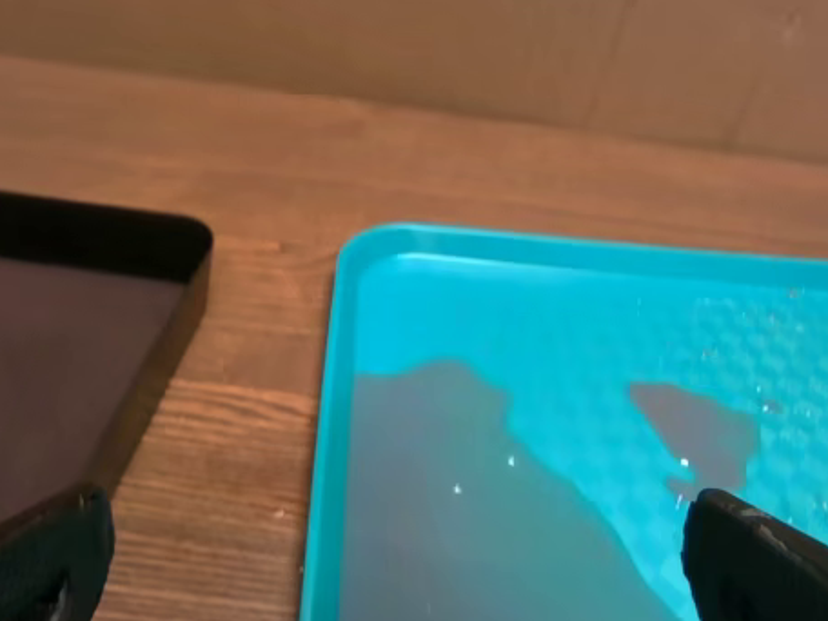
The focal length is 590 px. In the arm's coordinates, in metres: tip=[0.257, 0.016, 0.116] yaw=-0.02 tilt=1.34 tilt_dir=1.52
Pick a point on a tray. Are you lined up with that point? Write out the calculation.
Tray: pixel (11, 304)
Going straight down, the gripper lands: below the picture
Gap right in the picture ≈ -0.184 m
Gap up in the picture ≈ 0.177 m
Picture right, in the arm's axes = (cos(yaw), sin(yaw)) = (cos(-0.02), sin(-0.02)) = (1.000, -0.020)
Picture up, in the arm's axes = (-sin(yaw), cos(yaw)) = (0.020, 1.000)
Move = gap right × picture right + gap up × picture up = -0.184 × (1.000, -0.020) + 0.177 × (0.020, 1.000) = (-0.180, 0.181) m
New position = tip + move = (0.257, 0.016) + (-0.180, 0.181) = (0.077, 0.197) m
Distance to move = √((-0.180)² + 0.181²) = 0.255 m
Lined up (within 0.02 m)? 0.255 ≥ 0.02, so no
